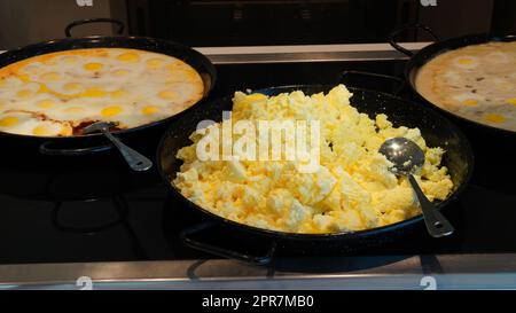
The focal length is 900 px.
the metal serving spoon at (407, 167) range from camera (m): 1.22
